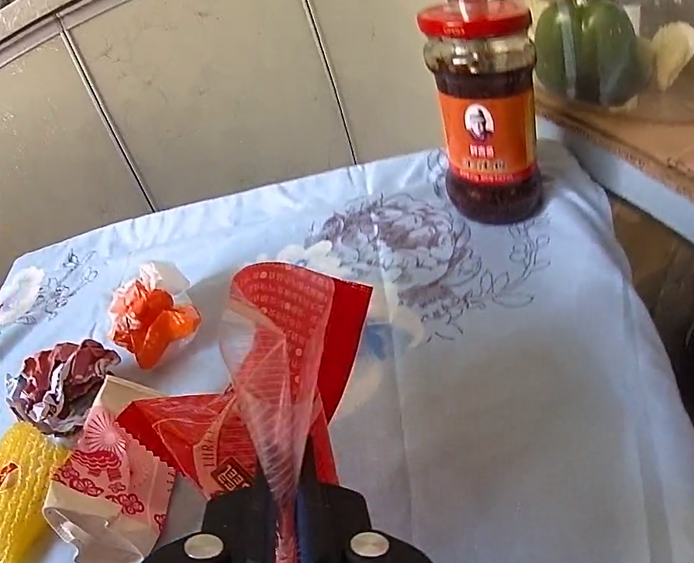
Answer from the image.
<question>i need the depth for the tablecloth at column 498, row 408
1. 0.204 m
2. 0.496 m
3. 0.131 m
4. 0.318 m</question>
<answer>1</answer>
<question>i need the depth for the red plastic wrapper at column 290, row 329
1. 0.140 m
2. 0.069 m</question>
<answer>1</answer>
<question>i need the depth for the point at column 252, row 197
1. 0.083 m
2. 0.379 m
3. 0.177 m
4. 0.039 m</question>
<answer>2</answer>
<question>i need the depth for the point at column 222, row 141
1. 1.575 m
2. 0.817 m</question>
<answer>2</answer>
<question>i need the depth for the point at column 483, row 14
1. 0.104 m
2. 0.490 m
3. 0.226 m</question>
<answer>3</answer>
